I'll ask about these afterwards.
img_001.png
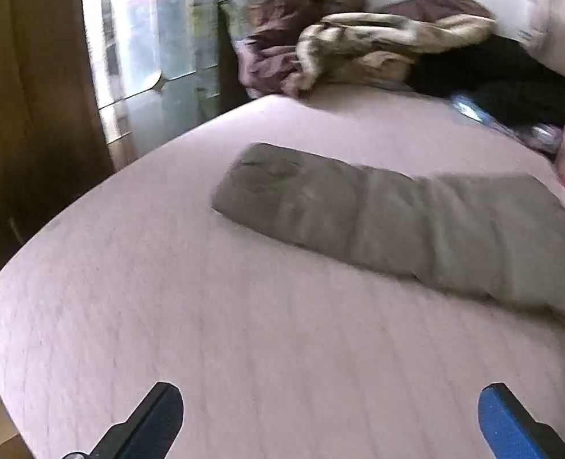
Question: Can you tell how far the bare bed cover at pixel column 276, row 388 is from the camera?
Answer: About 22 centimetres

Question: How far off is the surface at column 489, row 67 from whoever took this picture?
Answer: About 60 centimetres

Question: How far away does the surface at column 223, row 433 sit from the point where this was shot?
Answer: About 19 centimetres

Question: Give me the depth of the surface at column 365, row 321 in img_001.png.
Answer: About 26 centimetres

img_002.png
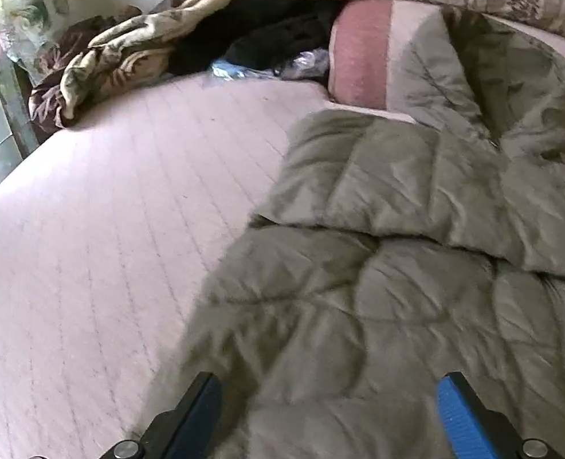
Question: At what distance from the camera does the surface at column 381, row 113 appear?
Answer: About 57 centimetres

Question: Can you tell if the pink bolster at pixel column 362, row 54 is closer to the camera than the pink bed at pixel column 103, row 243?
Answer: No

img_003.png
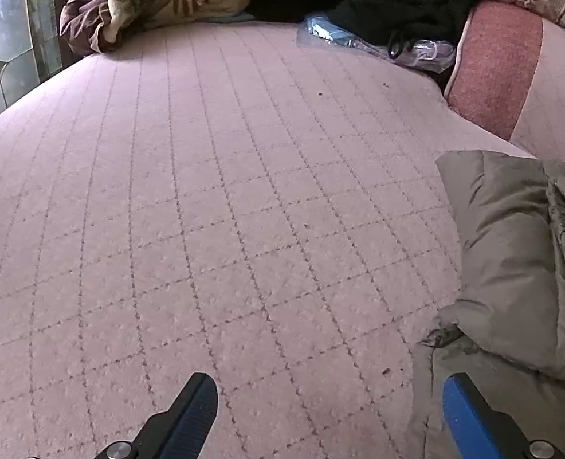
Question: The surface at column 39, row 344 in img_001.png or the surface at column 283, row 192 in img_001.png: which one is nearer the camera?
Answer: The surface at column 39, row 344 in img_001.png

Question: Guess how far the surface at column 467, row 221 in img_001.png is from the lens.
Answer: About 31 centimetres

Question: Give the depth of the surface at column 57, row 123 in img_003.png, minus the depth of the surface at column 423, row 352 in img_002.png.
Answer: 14 centimetres

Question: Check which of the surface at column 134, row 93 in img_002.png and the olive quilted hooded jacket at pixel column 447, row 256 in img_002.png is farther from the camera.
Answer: The surface at column 134, row 93 in img_002.png

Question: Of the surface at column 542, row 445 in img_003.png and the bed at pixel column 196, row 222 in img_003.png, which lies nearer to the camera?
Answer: The surface at column 542, row 445 in img_003.png

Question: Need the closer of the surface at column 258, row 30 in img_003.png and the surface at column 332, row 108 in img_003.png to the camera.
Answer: The surface at column 332, row 108 in img_003.png

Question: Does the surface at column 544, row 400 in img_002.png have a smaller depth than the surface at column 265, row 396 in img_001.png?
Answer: Yes

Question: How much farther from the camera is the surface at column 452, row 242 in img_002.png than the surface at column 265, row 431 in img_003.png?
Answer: 9 centimetres

